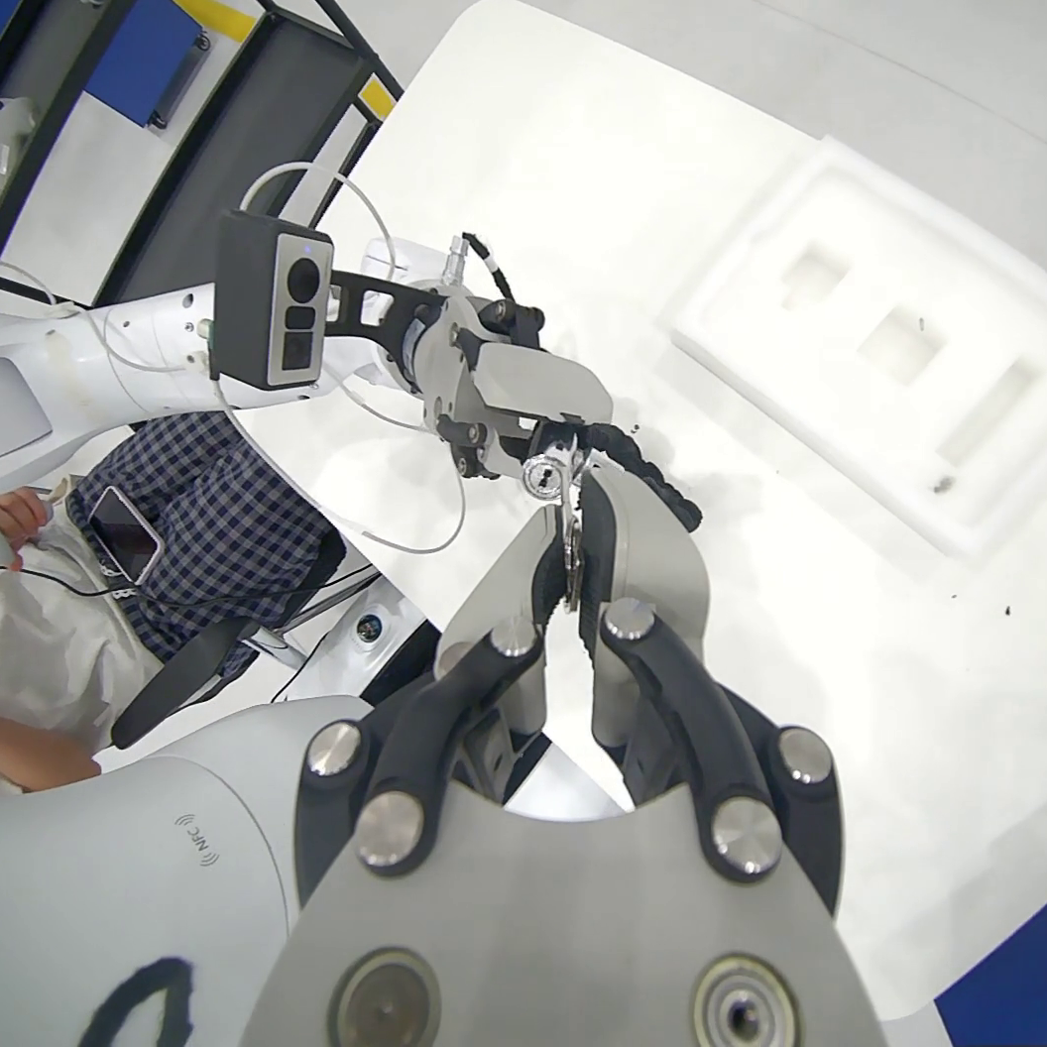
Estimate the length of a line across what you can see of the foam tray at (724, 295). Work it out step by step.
Real span ≈ 21.9 cm
Edges: (822, 456), (991, 240)
Apparent span = √((991 − 822)² + (456 − 240)²) = 274 px
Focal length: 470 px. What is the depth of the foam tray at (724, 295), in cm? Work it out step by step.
Distance = focal length × real span / apparent span = 470 × 21.9 / 274 = 37.6 cm
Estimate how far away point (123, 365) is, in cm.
31.1
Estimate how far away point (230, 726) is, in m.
0.385
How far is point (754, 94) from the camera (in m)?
1.001
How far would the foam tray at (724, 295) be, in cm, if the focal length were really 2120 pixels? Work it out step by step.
Distance = focal length × real span / apparent span = 2120 × 21.9 / 274 = 169.4 cm
